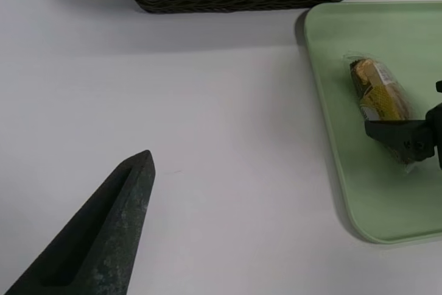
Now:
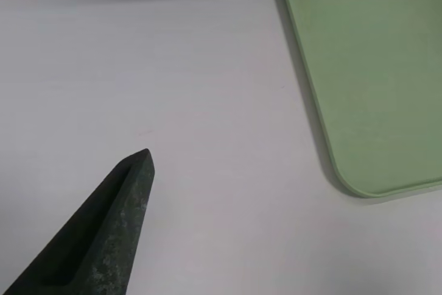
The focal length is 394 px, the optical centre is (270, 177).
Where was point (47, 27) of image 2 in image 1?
[94, 72]
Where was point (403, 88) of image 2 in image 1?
hidden
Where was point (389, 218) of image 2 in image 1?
[399, 264]
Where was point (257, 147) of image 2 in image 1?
[276, 190]
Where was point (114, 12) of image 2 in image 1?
[154, 61]
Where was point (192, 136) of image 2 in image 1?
[217, 177]
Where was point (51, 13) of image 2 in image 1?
[98, 59]
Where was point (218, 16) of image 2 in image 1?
[247, 67]
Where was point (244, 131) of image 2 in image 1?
[265, 174]
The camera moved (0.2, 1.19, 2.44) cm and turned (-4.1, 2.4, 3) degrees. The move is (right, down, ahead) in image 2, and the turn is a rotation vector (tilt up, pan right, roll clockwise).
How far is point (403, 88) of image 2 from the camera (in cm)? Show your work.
Match in image 1: hidden, so can't triangulate
Estimated depth ≈ 37.6 cm
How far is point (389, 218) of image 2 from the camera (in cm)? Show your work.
Match in image 1: (399, 264)
Lens distortion: small
Without the rotation = (399, 264) rotated by (4.1, -2.4, -3) degrees = (383, 228)
Shift in y = 228 − 218 = 10 px
Pixels from centre = 228 − 177 = 51 px
Depth = (focal length × move down − pixels from centre × move ahead) / shift = (394 × 1.19 − 51 × 2.44) / 10 = (468.86 − 124.44) / 10 = 344.42 / 10 = 34.4 cm
